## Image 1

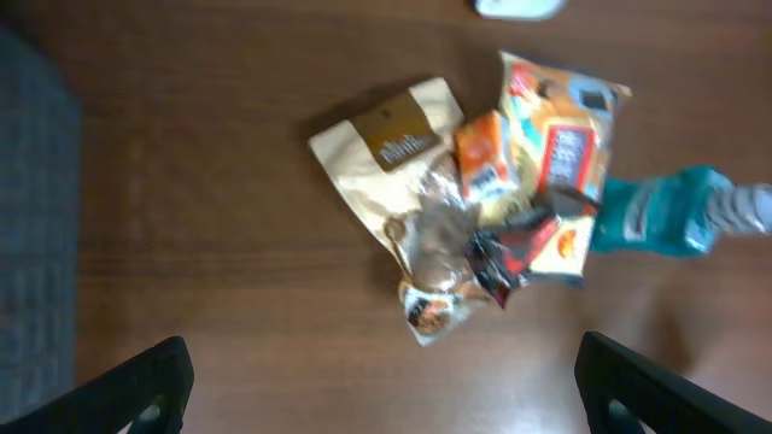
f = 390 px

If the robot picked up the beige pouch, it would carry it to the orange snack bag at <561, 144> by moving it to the right in the frame.
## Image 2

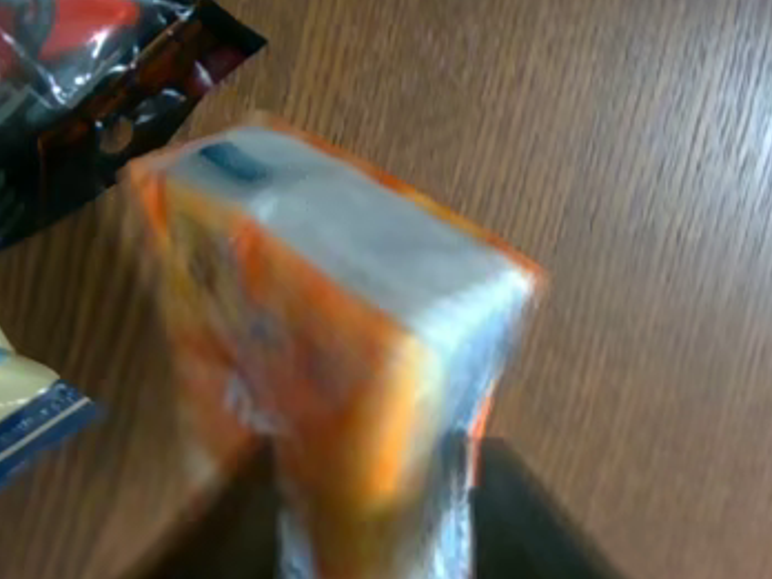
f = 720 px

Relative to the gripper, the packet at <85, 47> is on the left.
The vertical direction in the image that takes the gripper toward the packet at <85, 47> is up.
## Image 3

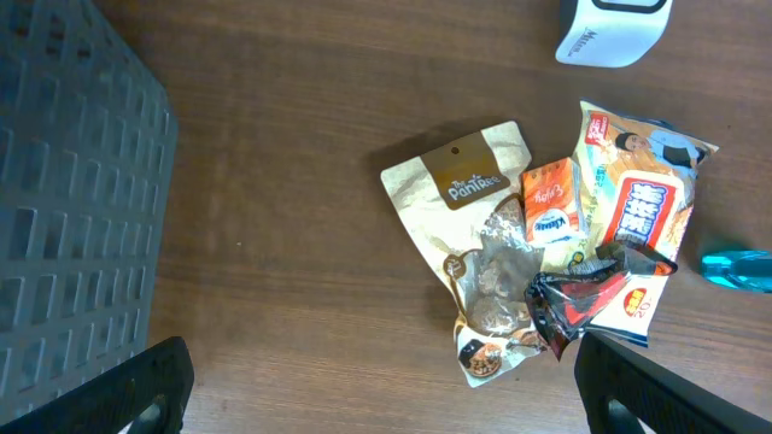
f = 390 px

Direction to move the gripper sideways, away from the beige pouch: left.
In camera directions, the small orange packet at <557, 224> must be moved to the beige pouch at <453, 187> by 8.9cm to the left, 3.5cm up and 1.8cm forward.
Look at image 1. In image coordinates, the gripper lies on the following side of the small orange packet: left.
